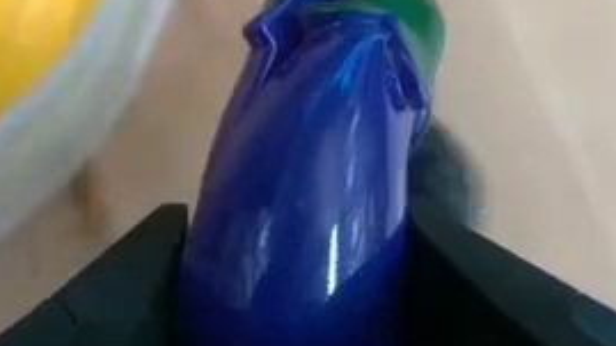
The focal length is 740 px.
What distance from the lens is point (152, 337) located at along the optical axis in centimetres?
7.6

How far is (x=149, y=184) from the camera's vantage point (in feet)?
0.45

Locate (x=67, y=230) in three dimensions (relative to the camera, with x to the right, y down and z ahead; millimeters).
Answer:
(-44, 11, 134)

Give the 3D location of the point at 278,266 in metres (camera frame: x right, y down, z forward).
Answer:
(-0.003, 0.010, 0.081)

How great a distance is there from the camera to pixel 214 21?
14.7cm

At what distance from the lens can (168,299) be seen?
0.08 m

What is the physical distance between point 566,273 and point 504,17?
2.07 inches

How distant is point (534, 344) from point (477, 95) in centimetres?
9.1

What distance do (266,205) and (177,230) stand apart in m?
0.02

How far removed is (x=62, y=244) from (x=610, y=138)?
0.357 feet

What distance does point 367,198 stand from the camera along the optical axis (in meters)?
0.09

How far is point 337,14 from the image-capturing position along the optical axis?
0.09 metres

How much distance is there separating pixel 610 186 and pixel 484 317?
3.43 inches

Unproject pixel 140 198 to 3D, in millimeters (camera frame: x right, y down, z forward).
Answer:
(-31, 5, 138)

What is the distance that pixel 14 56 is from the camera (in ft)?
0.31

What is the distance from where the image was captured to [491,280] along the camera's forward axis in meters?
0.08

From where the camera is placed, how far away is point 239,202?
84 millimetres
